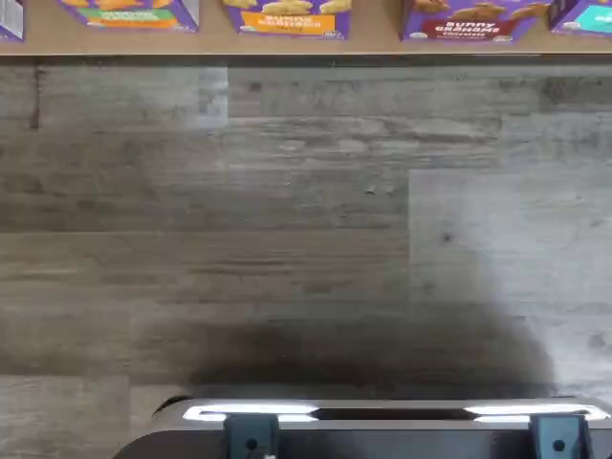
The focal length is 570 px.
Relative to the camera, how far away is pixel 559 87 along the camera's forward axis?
787 millimetres

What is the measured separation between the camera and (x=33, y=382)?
2.649 ft

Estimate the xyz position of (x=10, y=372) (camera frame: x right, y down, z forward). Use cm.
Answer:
(-42.2, 18.4, 80.8)

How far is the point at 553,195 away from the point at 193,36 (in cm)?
51.8

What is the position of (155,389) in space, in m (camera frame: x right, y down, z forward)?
(-0.220, 0.207, 0.803)

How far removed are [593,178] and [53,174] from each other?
74.0cm

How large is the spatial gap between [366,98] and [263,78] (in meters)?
0.145

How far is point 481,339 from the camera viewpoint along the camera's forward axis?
0.794 m

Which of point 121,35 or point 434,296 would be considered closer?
point 121,35

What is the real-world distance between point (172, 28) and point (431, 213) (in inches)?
16.17

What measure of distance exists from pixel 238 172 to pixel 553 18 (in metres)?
0.438

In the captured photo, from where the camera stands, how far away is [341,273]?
2.612ft

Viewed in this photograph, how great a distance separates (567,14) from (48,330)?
77.3 centimetres

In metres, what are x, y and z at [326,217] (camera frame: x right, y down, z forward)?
(0.017, -0.031, 0.796)

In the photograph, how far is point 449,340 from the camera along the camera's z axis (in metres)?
0.795

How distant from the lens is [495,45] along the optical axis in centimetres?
71.2

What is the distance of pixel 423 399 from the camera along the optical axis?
2.613 ft

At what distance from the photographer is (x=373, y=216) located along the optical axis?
0.794 meters

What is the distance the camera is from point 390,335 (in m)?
0.796

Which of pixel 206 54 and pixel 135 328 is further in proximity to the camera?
pixel 135 328

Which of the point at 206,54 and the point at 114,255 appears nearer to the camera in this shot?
the point at 206,54
